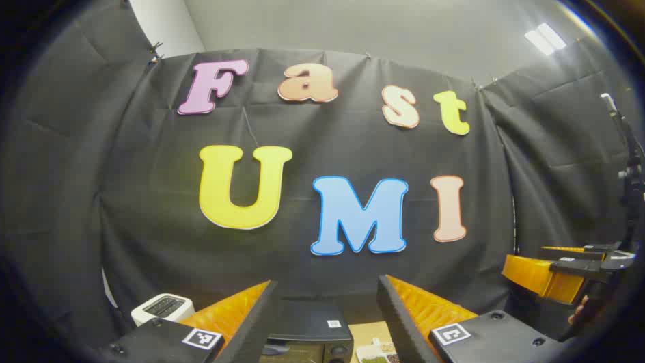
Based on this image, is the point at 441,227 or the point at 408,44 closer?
the point at 441,227

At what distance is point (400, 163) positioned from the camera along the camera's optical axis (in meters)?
0.83

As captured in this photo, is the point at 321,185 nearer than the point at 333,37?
Yes

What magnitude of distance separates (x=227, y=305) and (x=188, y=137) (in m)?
0.87

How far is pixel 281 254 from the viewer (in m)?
0.72

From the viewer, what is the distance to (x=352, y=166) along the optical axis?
0.81 meters

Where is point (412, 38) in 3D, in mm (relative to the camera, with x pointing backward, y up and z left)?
(-1609, 1631, -899)

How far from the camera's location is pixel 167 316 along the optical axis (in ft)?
1.21

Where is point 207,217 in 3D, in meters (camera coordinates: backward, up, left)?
(-0.703, -0.145, 0.416)

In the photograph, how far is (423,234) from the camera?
79.0cm

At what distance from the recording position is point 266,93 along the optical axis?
0.83 m

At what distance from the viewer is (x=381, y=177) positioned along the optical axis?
81.1 cm

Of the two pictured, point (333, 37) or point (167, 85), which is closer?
point (167, 85)

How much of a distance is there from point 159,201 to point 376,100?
1013mm

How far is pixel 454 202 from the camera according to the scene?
0.81 metres

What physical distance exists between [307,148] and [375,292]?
687 millimetres

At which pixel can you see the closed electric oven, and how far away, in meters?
[308,340], 0.362 meters

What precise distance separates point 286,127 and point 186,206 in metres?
0.52
